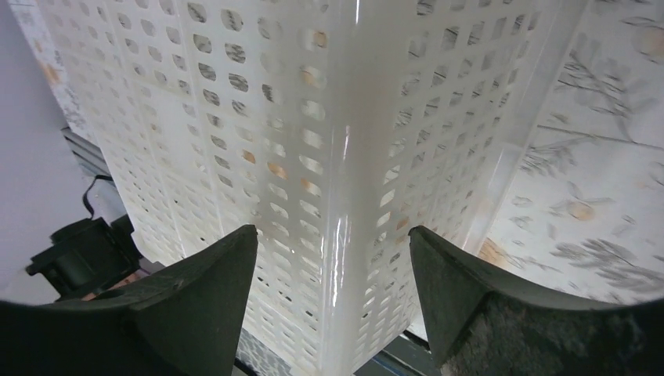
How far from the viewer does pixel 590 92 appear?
0.140 meters

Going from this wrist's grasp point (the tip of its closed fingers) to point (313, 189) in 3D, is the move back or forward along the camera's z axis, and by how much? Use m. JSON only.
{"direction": "back", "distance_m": 0.036}

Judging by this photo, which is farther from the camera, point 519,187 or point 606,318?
point 519,187

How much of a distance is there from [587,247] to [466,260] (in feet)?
0.376

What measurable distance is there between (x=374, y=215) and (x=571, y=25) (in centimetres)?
11.0

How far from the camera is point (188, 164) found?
159 mm

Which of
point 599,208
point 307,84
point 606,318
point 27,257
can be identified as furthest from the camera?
point 27,257

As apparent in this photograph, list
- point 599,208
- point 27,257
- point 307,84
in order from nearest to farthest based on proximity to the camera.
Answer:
point 307,84, point 599,208, point 27,257

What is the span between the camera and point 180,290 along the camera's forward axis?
79mm

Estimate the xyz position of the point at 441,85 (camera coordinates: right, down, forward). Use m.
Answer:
(0.035, -0.035, 0.111)

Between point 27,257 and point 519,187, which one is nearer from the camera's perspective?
point 519,187

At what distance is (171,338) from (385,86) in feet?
0.266

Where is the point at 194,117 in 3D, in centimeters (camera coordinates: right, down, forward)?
(-5.7, -3.0, 13.6)

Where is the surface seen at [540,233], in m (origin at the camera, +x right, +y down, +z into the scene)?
(0.111, 0.023, 0.182)

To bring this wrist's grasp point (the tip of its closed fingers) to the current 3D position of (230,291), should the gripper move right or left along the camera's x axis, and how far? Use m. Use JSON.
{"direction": "left", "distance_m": 0.034}

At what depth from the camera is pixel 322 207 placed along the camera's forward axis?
0.114m

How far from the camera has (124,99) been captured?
0.167m

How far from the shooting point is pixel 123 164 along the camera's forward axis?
21.0 cm

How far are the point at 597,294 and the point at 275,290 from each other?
0.562 ft

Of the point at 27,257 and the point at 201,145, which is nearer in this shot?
the point at 201,145

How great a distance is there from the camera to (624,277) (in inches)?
6.61

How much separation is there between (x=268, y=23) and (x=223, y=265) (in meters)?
0.072

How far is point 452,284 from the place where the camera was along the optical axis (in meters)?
0.098

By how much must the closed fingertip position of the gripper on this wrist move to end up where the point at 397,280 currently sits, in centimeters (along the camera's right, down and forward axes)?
(3.1, 2.5, 1.4)

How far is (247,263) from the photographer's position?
13.2cm

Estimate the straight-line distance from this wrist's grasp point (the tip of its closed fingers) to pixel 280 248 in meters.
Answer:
0.024

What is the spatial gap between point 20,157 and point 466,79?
739 millimetres
